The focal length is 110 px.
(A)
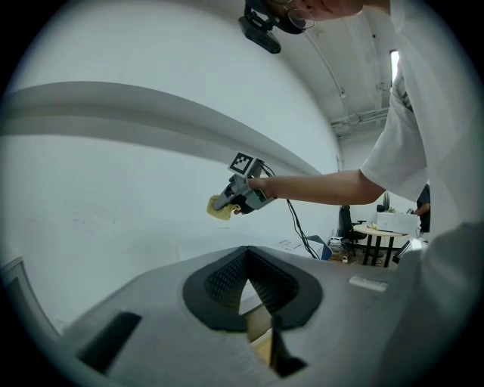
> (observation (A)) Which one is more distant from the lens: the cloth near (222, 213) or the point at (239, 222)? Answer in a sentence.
The more distant is the point at (239, 222).
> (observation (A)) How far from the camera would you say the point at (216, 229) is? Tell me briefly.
Around 0.552 m.
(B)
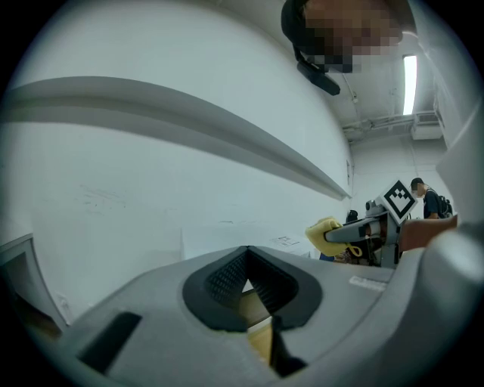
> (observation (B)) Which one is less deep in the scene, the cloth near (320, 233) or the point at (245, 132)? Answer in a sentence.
That would be the cloth near (320, 233).
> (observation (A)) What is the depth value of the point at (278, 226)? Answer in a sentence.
I'd estimate 0.840 m.
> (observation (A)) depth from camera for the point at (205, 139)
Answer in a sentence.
The depth is 0.539 m.
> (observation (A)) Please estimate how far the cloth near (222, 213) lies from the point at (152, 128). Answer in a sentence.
I get 0.486 m.
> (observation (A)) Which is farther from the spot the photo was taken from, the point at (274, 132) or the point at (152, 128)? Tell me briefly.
The point at (274, 132).
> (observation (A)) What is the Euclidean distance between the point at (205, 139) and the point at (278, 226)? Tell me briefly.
0.767 m or so.
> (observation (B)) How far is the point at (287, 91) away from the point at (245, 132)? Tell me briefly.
Best guess: 0.683 m.
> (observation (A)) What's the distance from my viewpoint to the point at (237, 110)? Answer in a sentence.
It's roughly 0.484 m from the lens.
